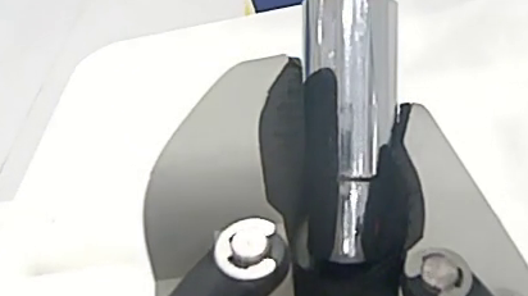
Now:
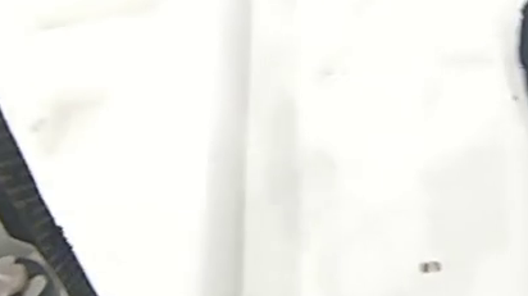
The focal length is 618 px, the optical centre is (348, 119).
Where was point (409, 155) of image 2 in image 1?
out of view
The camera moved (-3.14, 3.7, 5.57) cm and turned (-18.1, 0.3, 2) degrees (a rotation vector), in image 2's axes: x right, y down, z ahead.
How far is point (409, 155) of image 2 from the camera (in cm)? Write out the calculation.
Same point in image 1: out of view, so can't triangulate
Depth ~ 33.6 cm
